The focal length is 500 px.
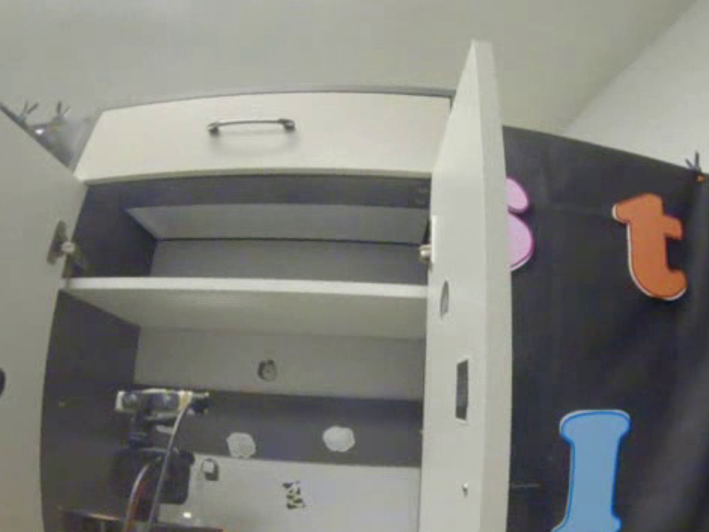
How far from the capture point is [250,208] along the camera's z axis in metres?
0.73

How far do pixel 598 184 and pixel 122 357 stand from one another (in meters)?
1.08

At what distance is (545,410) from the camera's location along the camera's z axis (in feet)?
2.72

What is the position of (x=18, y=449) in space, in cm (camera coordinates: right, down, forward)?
(-40.1, 21.0, 42.6)

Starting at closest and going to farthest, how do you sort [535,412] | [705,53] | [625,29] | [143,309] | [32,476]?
[32,476] < [143,309] < [535,412] < [705,53] < [625,29]

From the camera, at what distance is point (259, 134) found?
63.3 centimetres

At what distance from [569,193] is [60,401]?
42.20 inches

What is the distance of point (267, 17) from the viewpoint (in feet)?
6.95

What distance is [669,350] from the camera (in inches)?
35.05

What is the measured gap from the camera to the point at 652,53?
196.7cm

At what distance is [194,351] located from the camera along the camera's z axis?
0.80 meters

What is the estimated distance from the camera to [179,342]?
0.81m

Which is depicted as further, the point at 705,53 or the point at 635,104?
the point at 635,104

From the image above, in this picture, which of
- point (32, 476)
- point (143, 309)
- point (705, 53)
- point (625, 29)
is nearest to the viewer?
point (32, 476)

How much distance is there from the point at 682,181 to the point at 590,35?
154.5 cm

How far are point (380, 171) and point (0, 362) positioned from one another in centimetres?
51.9

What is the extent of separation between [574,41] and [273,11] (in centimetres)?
151.7

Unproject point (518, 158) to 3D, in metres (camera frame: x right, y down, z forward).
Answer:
(0.368, -0.294, 1.056)

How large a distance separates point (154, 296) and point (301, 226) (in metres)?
0.28

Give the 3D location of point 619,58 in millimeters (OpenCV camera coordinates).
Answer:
(1376, -1397, 2180)

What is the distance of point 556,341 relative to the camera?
0.88 metres

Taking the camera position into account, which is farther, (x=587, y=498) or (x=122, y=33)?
(x=122, y=33)

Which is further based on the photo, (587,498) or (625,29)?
(625,29)
